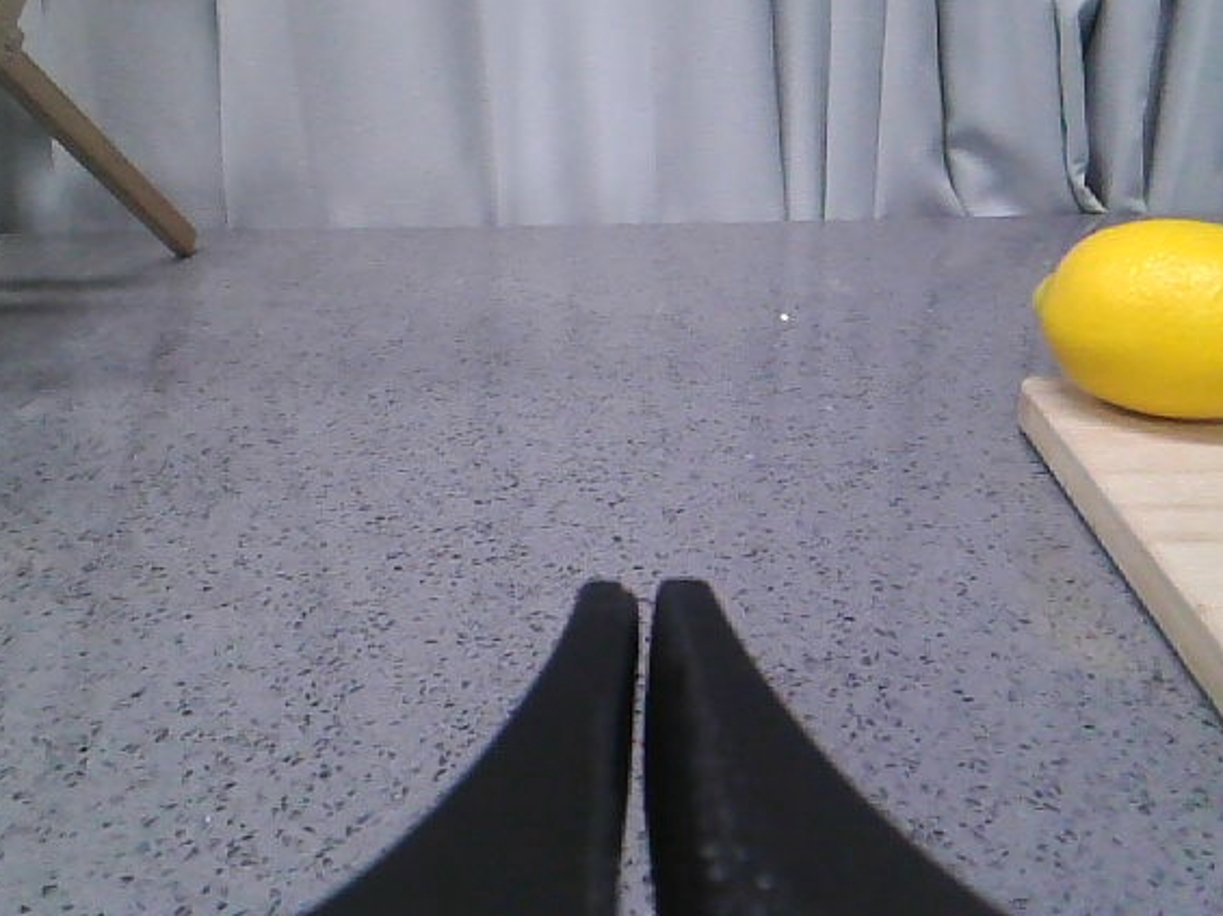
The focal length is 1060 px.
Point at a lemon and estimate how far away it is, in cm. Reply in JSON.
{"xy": [1189, 319], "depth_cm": 32.1}
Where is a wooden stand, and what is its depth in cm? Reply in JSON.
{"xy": [87, 141], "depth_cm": 55.1}
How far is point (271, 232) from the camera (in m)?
0.71
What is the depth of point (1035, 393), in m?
0.38
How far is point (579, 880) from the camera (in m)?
0.06
